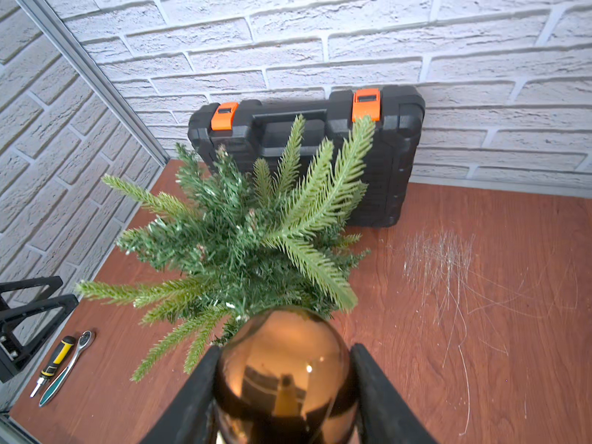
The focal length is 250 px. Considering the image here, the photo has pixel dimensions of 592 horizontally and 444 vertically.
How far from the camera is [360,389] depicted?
82mm

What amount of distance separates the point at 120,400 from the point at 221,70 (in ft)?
2.245

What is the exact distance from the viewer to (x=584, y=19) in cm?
34.6

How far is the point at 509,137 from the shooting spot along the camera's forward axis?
497 millimetres

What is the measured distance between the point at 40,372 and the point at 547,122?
1.153 metres

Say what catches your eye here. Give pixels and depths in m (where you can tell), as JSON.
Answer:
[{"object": "small screwdriver", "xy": [54, 359], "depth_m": 0.543}, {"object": "copper-bronze ornament", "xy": [285, 369]}]

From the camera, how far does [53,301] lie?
30.2 centimetres

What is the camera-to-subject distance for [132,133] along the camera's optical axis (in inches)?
31.18

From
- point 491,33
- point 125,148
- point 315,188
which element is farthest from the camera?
point 125,148

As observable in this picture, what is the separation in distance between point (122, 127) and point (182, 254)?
78.9 cm

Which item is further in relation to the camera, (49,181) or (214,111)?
(49,181)

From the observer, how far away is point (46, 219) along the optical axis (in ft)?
1.972

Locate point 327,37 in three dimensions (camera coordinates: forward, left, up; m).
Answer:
(0.447, -0.056, 0.310)

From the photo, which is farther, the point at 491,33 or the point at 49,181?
the point at 49,181

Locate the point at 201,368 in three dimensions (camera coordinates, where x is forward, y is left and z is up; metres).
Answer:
(0.080, 0.031, -0.044)

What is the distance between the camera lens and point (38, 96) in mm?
559

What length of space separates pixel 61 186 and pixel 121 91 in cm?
30.2

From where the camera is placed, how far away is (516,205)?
51.8 cm
